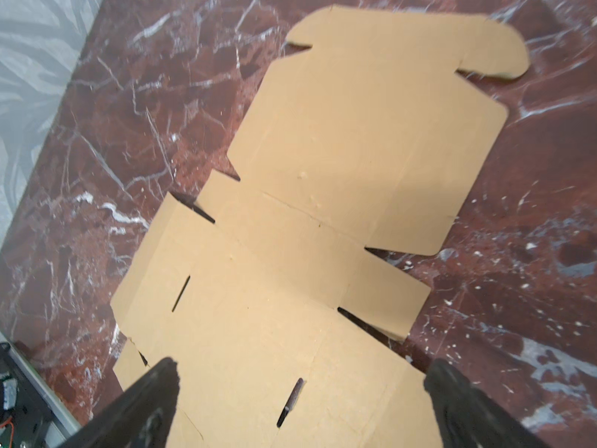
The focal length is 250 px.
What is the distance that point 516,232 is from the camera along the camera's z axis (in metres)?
0.17

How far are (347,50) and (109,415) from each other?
0.30 metres

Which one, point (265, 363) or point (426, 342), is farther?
point (265, 363)

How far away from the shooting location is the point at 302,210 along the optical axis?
236 millimetres

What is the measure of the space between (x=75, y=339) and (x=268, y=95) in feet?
1.26

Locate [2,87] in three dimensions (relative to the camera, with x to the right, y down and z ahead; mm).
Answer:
(-577, -248, 494)

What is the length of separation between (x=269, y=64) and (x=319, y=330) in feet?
0.91

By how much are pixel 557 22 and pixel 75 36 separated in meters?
0.83

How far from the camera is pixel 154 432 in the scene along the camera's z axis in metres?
0.08

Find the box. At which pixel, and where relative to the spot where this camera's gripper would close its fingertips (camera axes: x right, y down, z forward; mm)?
[318,232], offset (17, -44, 129)

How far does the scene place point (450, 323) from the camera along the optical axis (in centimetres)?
17.4

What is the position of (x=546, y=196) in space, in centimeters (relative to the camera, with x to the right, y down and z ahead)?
(16.6, -1.7, 16.7)

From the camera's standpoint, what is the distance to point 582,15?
181 millimetres

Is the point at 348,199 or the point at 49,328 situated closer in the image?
the point at 348,199

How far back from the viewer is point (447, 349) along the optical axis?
172 mm

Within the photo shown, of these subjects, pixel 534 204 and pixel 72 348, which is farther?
pixel 72 348

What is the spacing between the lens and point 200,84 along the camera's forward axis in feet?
1.11

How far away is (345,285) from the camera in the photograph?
20.2cm
